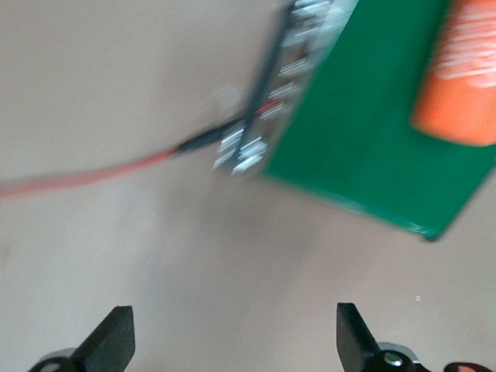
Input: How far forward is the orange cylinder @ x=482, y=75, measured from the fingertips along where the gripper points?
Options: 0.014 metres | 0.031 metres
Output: 0.031 metres
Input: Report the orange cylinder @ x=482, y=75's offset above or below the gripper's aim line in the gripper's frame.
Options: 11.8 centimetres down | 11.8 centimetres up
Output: 11.8 centimetres up
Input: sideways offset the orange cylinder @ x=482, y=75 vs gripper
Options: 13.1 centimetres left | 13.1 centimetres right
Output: 13.1 centimetres right
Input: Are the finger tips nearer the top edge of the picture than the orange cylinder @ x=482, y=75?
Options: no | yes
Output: no
